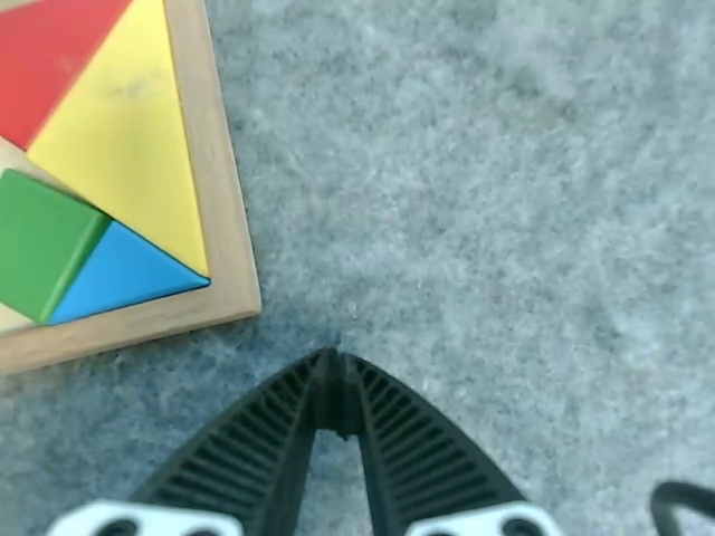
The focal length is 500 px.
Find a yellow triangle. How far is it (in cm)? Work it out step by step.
Pixel: (113, 140)
Edge pixels: (33, 160), (185, 135)
Size in the image = sqrt((185 - 33)^2 + (160 - 135)^2) = 154 px
Actual size: about 4.5 cm
Distance = focal length * actual size / size in the image = 500 * 4.5 / 154 = 14.6 cm
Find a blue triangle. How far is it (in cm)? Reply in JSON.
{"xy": [127, 273], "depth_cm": 13.6}
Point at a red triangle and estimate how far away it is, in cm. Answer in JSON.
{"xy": [50, 38], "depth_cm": 15.0}
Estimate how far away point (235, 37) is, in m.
0.15
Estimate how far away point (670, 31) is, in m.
0.13
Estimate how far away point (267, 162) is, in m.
0.14
